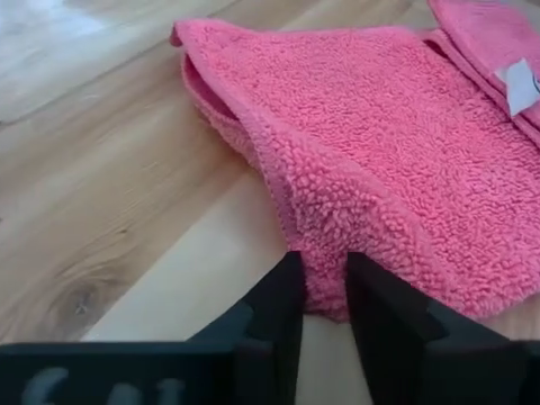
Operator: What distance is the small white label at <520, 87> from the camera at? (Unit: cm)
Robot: 15.5 cm.
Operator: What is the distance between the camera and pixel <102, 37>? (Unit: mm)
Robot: 156 mm.
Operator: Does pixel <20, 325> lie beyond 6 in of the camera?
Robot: No.
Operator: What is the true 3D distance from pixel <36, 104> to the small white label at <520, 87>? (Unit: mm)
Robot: 194 mm.
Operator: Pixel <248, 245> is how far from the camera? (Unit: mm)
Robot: 109 mm.
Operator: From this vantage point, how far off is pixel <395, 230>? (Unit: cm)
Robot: 10.6 cm.
